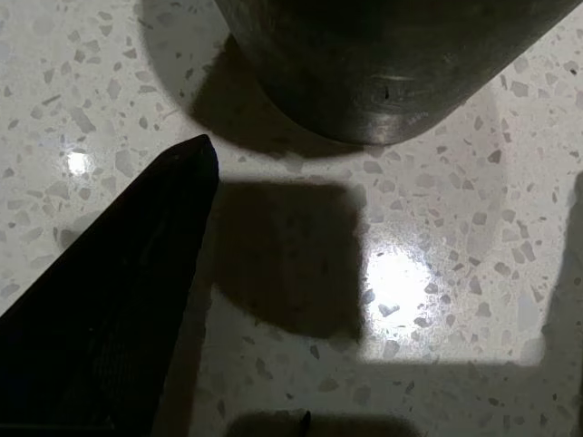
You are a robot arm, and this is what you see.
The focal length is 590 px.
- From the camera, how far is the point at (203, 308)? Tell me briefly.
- The depth is 141mm.
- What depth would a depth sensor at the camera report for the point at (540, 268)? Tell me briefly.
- Approximately 138mm.
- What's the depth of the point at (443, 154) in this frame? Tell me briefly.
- The camera is 143mm from the point at (443, 154).
